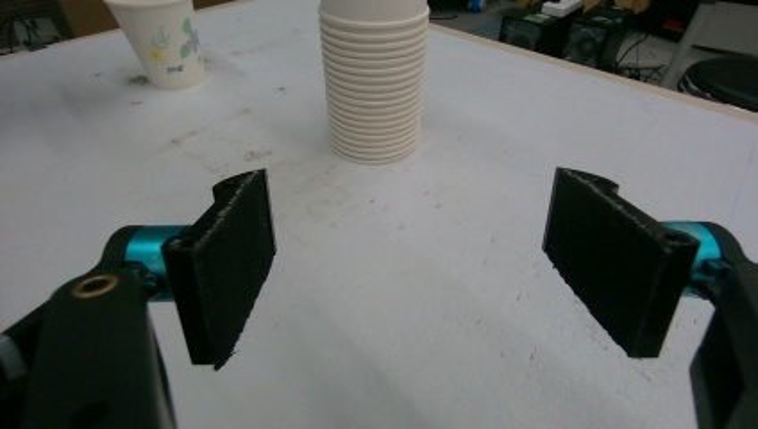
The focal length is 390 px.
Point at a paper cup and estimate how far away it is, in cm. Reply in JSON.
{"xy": [156, 22], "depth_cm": 34.4}
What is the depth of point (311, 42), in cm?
48.5
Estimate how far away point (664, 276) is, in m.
0.069
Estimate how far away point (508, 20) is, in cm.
152.9
